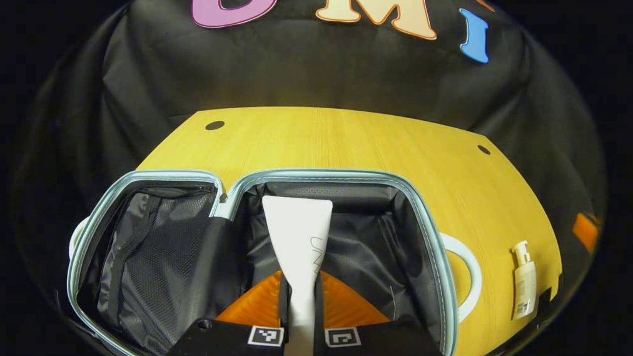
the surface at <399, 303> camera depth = 0.171 meters.
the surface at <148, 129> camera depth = 0.529 meters.
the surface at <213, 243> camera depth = 0.161 meters.
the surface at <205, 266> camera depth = 0.141 meters.
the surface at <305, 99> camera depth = 0.582 meters.
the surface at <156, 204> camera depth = 0.222 meters.
